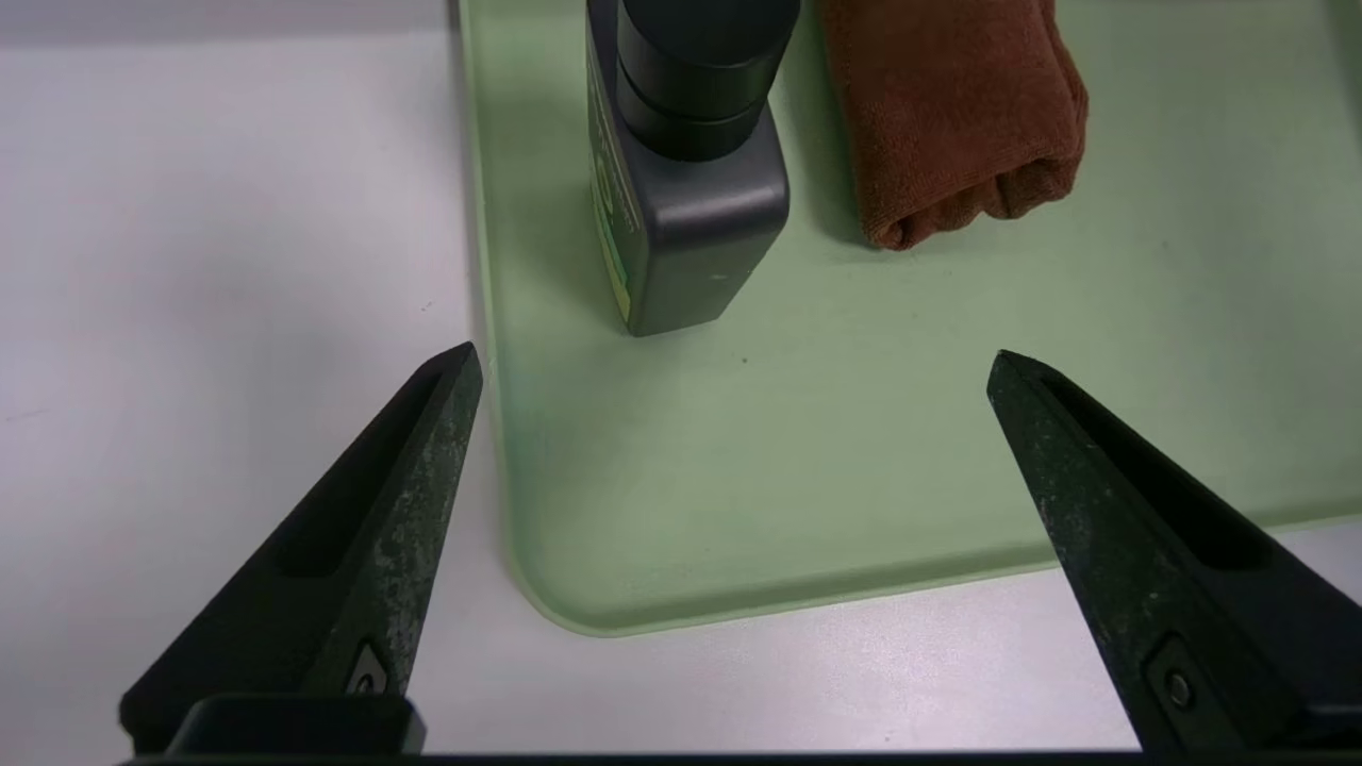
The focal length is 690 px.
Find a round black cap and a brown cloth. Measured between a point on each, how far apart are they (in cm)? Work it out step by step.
Round black cap: pixel (702, 46), depth ≈ 11.4 cm
Brown cloth: pixel (958, 83), depth ≈ 21.3 cm
Difference across the image ≈ 9.2 cm
Depth difference = 21.3 − 11.4 = 9.9 cm
Straight-line distance = √(difference across the image² + depth difference²) = √(9.2² + 9.9²) = 13.5 cm
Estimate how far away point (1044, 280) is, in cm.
26.9
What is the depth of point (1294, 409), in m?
0.273
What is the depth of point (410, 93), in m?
0.253
